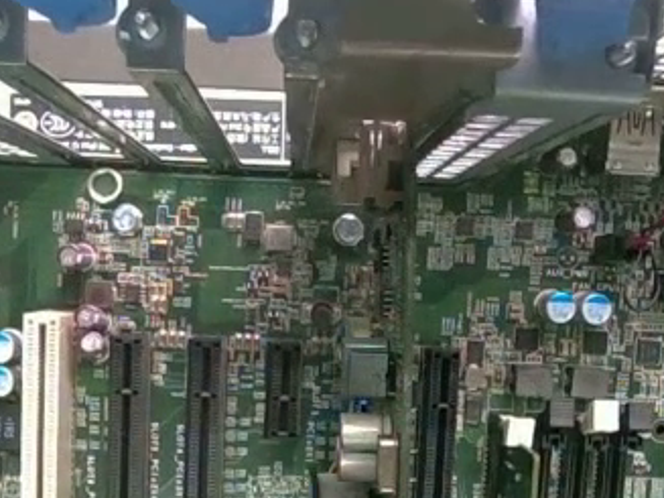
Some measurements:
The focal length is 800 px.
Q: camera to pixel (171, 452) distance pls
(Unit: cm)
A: 21.0 cm
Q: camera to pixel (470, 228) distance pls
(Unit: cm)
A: 21.5 cm
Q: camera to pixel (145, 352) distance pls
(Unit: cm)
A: 20.9 cm
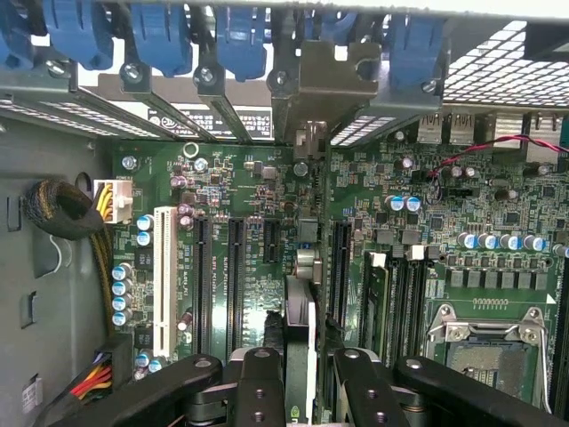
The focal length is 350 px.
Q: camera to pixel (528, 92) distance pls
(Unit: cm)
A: 14.4 cm
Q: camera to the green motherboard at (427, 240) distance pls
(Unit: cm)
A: 21.1 cm
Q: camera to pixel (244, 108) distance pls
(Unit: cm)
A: 11.8 cm
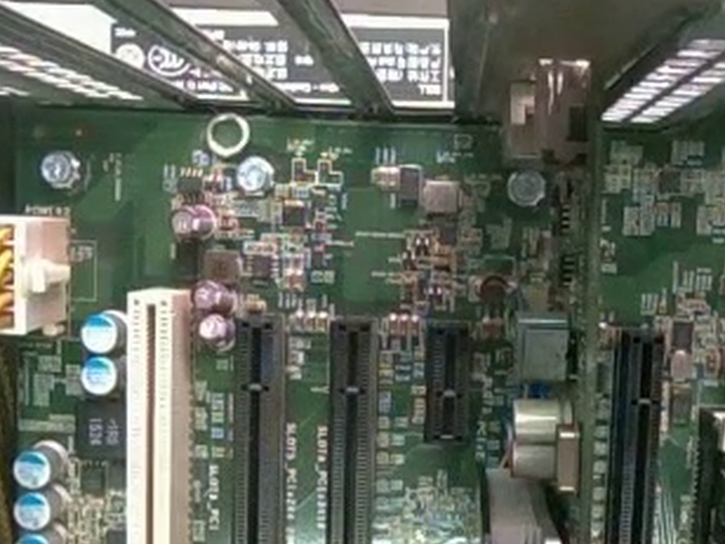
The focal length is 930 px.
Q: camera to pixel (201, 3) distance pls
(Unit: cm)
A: 11.2 cm
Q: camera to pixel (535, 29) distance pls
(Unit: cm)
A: 11.1 cm
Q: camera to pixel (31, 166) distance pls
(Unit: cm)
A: 21.1 cm
